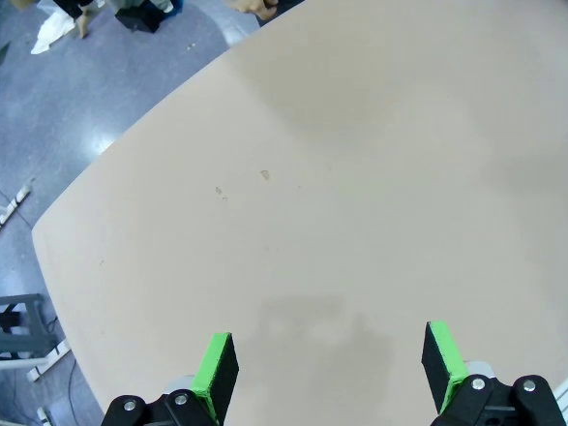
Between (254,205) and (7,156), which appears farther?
(7,156)

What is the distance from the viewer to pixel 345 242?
357 mm

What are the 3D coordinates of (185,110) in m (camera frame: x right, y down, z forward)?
(-0.131, -0.136, 0.439)

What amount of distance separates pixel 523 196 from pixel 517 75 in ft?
0.52

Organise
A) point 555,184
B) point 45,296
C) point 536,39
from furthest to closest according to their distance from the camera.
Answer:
1. point 45,296
2. point 536,39
3. point 555,184

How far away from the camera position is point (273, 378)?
34.6 centimetres

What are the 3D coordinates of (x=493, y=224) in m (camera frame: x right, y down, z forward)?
(0.220, 0.011, 0.323)

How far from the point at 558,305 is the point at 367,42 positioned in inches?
15.23

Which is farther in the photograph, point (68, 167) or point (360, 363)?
point (68, 167)

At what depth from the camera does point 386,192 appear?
35.7 cm

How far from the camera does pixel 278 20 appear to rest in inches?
17.14

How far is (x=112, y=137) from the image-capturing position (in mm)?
1566

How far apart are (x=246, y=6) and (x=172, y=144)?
334 mm

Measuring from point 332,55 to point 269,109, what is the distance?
0.11 meters

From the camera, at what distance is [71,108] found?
67.25 inches

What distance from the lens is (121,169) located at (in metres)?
0.45

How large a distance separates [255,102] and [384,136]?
161mm

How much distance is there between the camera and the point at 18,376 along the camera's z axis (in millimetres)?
1507

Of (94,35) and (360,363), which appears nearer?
(360,363)

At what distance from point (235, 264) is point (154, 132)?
0.22 meters

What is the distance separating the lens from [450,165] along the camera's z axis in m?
0.35

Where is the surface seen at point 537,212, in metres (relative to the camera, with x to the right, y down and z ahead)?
(0.277, -0.002, 0.312)

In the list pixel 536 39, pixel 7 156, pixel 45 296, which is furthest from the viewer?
pixel 7 156
